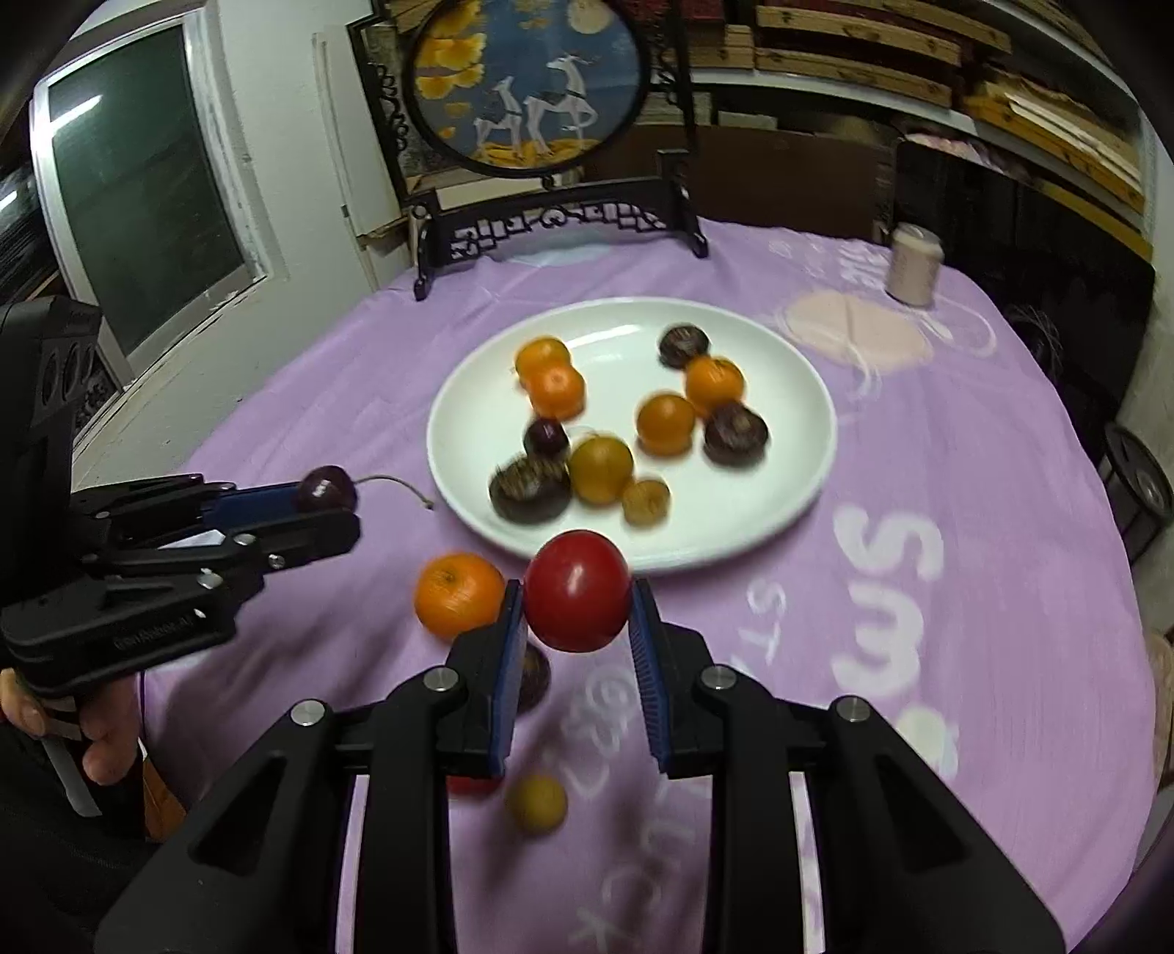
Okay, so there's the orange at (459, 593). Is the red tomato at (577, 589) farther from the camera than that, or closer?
Closer.

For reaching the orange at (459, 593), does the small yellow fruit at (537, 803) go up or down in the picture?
Up.

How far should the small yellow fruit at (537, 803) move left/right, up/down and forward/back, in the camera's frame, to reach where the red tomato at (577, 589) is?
1.6 cm to the right, then 9.8 cm up, then 3.3 cm back.

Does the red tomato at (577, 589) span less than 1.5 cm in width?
No.

